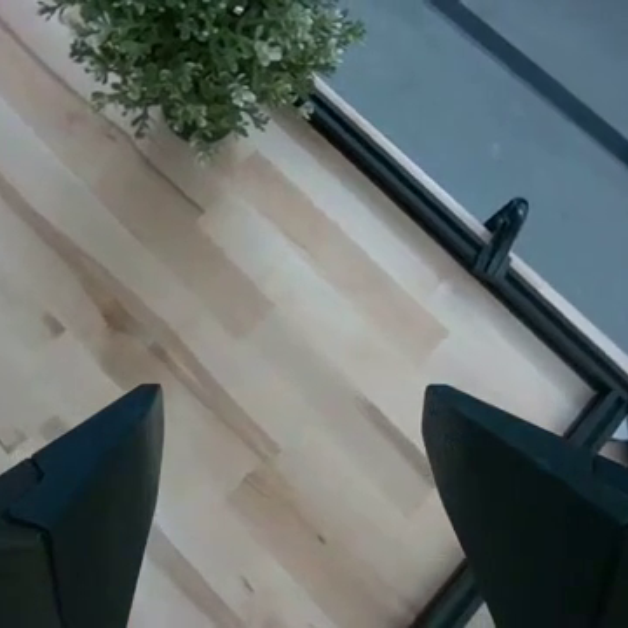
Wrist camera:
lateral/vertical alignment correction for the plant
left: 3.5 cm and up: 8.0 cm
How far are the gripper fingertips from the black frame rail seen at [625, 402]?
about 43.4 cm
The plant — how far ahead of the fingertips along the approach axis?
about 27.6 cm
